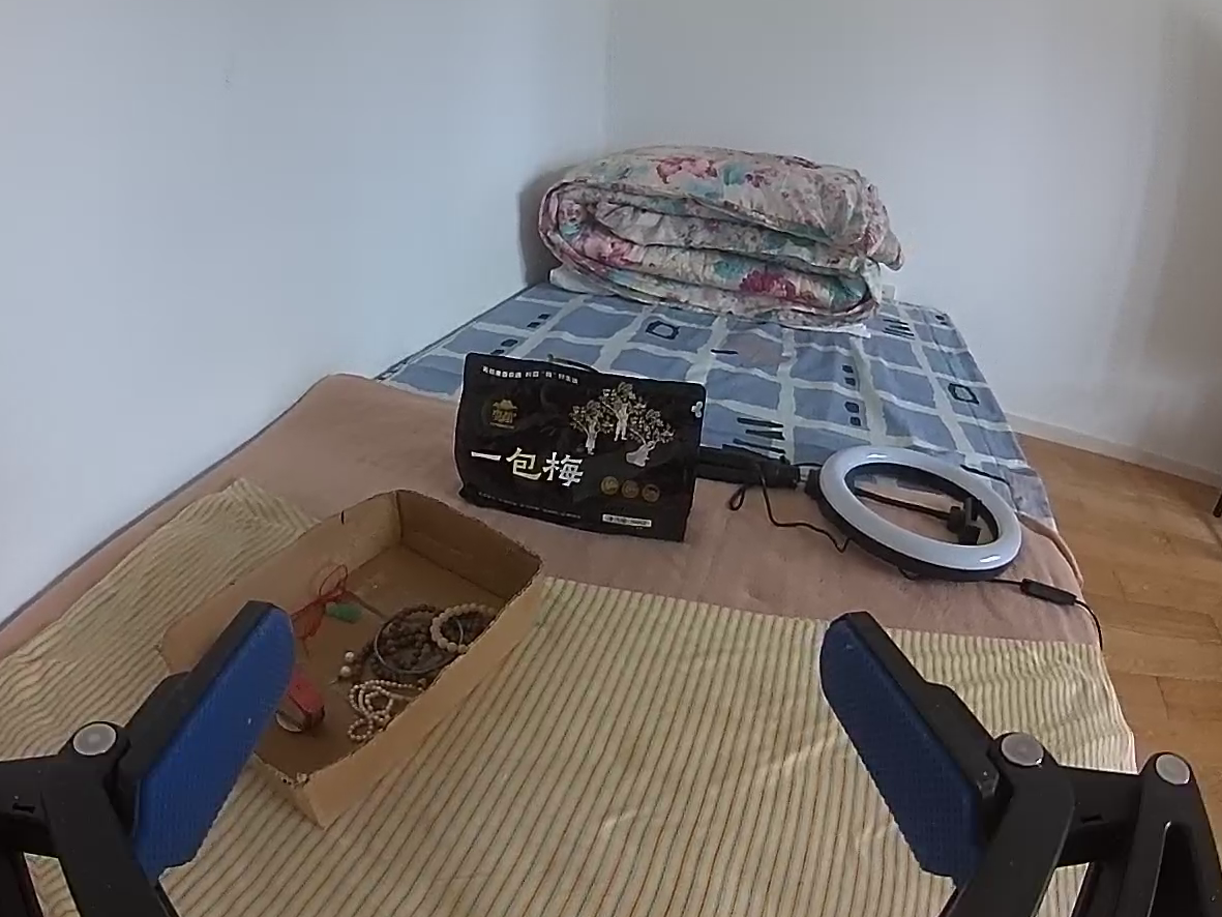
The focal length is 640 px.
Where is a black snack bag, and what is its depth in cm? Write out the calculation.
Pixel: (580, 460)
Endpoints: (455, 427), (697, 465)
Span in the image = √((697 − 455)² + (465 − 427)²) = 245 px
True span ≈ 23.7 cm
Distance from the camera = focal length × true span ÷ span in the image = 640 × 23.7 ÷ 245 = 61.9 cm
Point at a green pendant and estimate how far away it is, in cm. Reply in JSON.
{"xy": [340, 612], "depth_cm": 48.4}
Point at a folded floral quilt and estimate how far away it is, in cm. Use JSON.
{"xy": [723, 237], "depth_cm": 121.2}
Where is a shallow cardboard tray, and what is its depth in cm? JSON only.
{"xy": [444, 682], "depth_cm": 38.2}
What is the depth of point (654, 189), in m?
1.188
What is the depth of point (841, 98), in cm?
137.6
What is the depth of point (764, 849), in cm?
31.5
